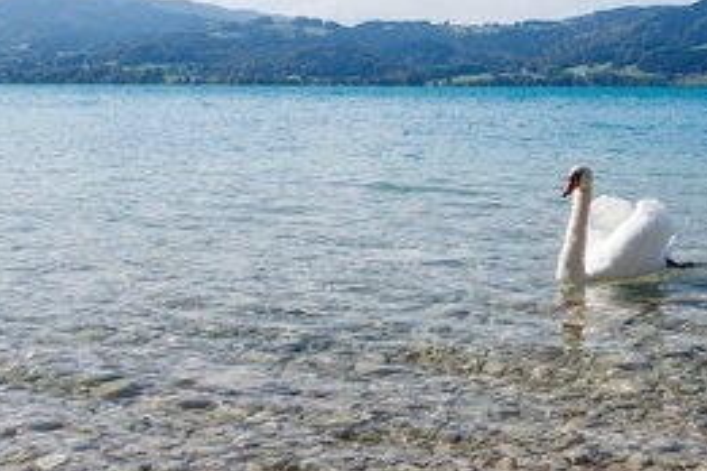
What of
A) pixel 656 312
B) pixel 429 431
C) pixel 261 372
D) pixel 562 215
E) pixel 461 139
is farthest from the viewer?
pixel 461 139

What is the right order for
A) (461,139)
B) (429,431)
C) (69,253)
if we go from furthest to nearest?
(461,139), (69,253), (429,431)

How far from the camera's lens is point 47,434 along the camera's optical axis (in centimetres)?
794

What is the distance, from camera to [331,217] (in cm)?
2204

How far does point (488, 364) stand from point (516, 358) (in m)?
0.36

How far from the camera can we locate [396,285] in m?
14.1

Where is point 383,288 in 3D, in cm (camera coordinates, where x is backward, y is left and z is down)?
(-1388, -38, 66)

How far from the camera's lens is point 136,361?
10125 millimetres

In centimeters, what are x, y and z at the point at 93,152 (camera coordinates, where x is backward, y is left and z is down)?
(-4487, 983, -308)

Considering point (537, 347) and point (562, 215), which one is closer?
point (537, 347)

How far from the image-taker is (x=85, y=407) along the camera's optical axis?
28.2 feet

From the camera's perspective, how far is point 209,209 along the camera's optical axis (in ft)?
77.8

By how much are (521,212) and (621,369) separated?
44.1ft

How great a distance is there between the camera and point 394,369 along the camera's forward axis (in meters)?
9.72

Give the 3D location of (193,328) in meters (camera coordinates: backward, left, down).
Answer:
(-11.57, 1.59, 0.96)

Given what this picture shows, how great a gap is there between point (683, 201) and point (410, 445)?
1977 cm

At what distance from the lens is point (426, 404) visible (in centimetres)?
858

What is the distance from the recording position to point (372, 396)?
28.9ft

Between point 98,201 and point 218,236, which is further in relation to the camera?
point 98,201

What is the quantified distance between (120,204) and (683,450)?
19.0 metres

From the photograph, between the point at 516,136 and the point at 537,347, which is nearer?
the point at 537,347

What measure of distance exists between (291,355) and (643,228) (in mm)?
6103

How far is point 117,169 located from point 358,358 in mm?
26950
